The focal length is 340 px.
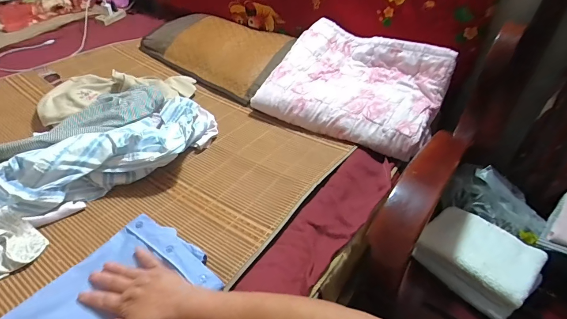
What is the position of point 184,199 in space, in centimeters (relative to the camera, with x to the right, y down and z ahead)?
(-20.2, 8.1, 68.4)

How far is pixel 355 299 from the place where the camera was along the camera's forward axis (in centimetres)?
70.8

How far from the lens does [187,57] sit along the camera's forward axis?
3.715 feet

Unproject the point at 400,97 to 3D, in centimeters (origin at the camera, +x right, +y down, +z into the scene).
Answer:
(29.3, -15.5, 84.1)

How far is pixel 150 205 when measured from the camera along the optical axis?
67.1 centimetres

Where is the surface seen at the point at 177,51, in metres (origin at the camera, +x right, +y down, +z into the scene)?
(-0.364, -0.372, 1.155)

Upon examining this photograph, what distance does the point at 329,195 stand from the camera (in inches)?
27.05

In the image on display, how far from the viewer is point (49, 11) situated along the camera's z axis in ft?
4.789

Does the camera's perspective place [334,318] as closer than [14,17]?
Yes

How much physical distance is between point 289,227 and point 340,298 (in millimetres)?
226

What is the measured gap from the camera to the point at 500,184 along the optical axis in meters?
0.800

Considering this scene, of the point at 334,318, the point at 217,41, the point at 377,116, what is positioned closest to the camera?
the point at 334,318

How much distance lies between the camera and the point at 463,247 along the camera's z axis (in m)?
0.648

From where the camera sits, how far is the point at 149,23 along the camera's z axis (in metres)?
1.436

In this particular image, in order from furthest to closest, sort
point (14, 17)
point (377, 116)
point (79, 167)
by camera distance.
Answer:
1. point (14, 17)
2. point (377, 116)
3. point (79, 167)

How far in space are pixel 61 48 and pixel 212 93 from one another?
2.213 ft

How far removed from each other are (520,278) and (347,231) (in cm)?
31.3

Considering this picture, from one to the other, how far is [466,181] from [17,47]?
1.564m

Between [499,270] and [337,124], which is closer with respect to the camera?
[499,270]

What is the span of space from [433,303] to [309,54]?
0.696 metres

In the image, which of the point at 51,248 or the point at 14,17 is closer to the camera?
the point at 51,248

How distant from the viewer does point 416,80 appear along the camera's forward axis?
888mm

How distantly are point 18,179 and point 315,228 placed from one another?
1.806ft
